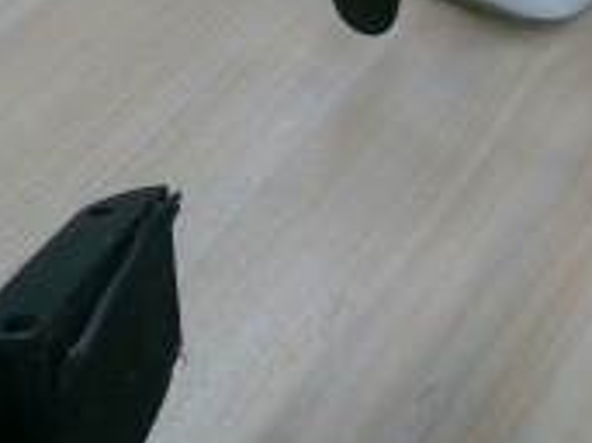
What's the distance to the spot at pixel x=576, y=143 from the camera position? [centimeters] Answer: 16.4 centimeters
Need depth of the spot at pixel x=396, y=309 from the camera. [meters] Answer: 0.147 meters
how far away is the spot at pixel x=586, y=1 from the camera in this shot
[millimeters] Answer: 182 millimeters
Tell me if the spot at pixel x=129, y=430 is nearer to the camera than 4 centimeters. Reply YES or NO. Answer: NO
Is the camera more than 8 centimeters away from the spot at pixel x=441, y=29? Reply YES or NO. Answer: YES
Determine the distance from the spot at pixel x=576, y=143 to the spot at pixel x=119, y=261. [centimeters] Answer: 11.9 centimeters
